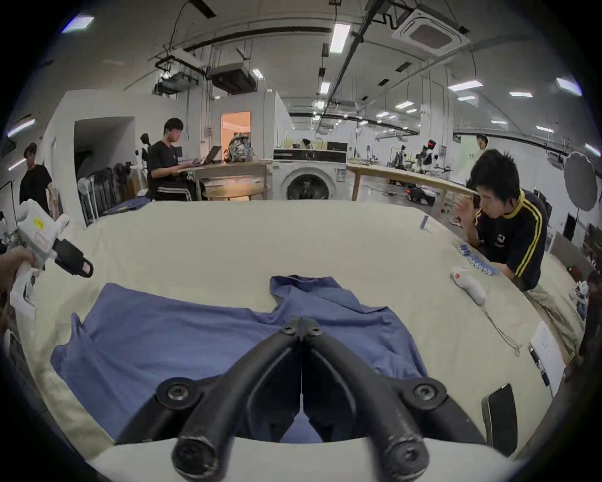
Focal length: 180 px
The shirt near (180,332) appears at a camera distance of 23 centimetres.
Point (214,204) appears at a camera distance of 87 centimetres.
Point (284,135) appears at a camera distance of 690 centimetres.
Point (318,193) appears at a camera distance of 149 centimetres.
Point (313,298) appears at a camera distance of 30 centimetres.
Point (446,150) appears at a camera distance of 429 centimetres.
